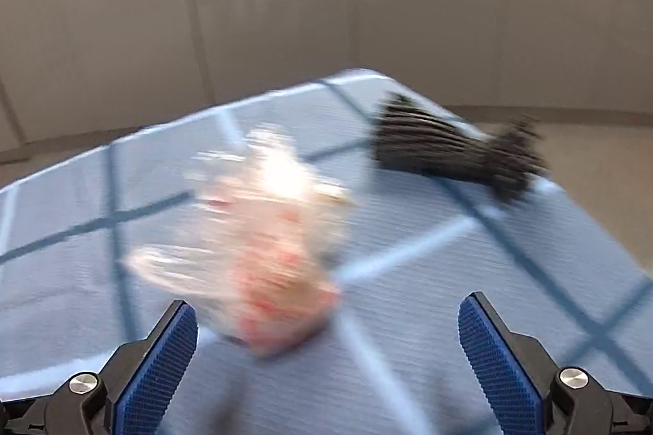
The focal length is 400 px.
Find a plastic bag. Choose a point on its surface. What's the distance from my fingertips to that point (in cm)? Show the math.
Where the fingertips would meet: pixel (323, 300), depth: about 13.1 cm
Plastic bag: pixel (262, 229), depth: about 16.5 cm
Ahead = object depth - fingertip depth = 16.5 - 13.1 = 3.4 cm
Right of the fingertips: about -2.5 cm
Down from the fingertips: about -2.1 cm
Total distance = sqrt(ahead^2 + right^2 + down^2) = sqrt(3.4^2 + (-2.5)^2 + (-2.1)^2) = 4.7 cm
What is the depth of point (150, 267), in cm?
16.0
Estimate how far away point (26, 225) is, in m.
0.242
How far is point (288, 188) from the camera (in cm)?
17.2
